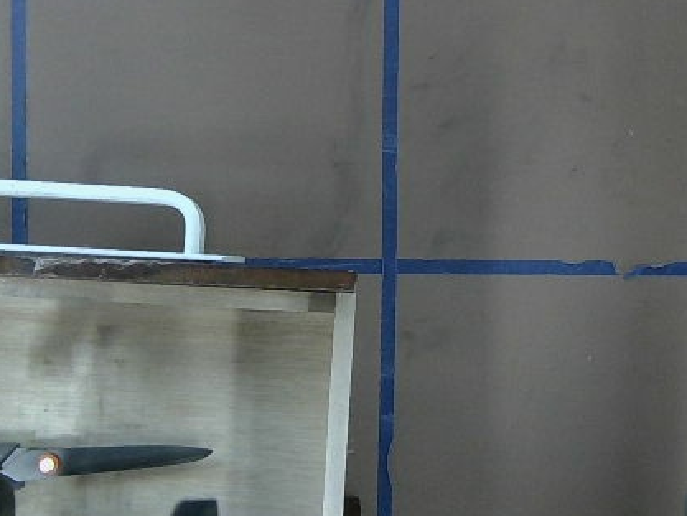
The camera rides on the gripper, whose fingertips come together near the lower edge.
depth of the scissors 38.9 centimeters
Checking alignment with the scissors: does the arm go left or right? left
